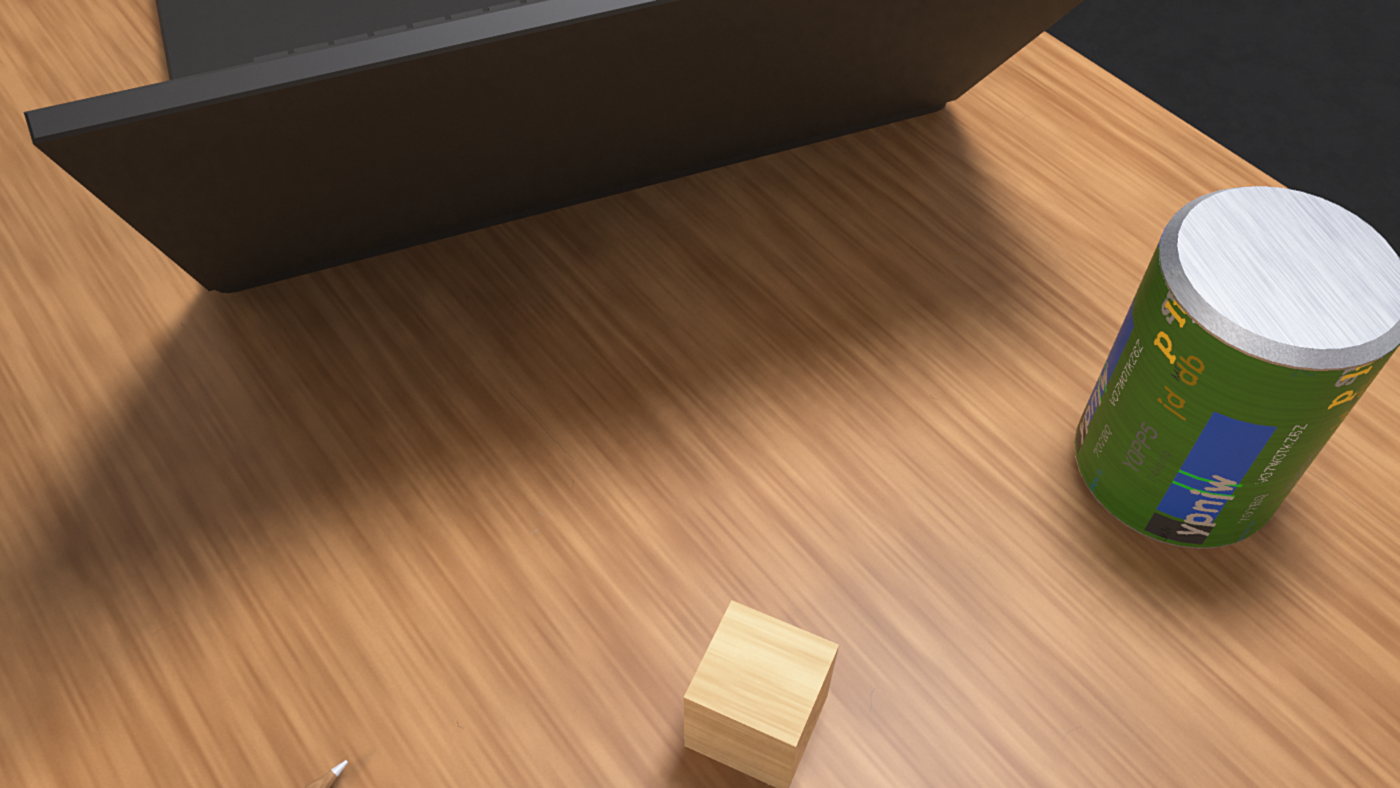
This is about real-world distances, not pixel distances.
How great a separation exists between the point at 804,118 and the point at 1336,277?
8.74 inches

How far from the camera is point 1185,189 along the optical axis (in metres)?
0.534

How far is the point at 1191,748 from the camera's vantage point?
38.0 centimetres

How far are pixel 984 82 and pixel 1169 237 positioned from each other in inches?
9.29

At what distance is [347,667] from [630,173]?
231 millimetres

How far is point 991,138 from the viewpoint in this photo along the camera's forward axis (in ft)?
1.817

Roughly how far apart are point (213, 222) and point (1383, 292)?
362mm

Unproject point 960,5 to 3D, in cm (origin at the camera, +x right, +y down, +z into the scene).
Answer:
(8.8, -13.1, 40.3)

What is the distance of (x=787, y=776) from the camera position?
0.360 m

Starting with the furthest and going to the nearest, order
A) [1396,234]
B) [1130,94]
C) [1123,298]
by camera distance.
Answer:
[1396,234], [1130,94], [1123,298]

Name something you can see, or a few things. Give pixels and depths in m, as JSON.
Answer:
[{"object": "block", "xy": [758, 694], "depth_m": 0.349}, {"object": "laptop", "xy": [486, 111], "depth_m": 0.361}]

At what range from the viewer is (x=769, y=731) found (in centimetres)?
34.3

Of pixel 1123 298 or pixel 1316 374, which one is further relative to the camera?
pixel 1123 298

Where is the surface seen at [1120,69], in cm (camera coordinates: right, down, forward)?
(70.1, -54.1, 199.6)

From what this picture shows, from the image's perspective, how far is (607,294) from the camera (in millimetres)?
495

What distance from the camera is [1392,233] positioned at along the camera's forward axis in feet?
5.806

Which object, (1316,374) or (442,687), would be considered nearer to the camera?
(1316,374)

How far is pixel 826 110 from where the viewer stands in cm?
49.9
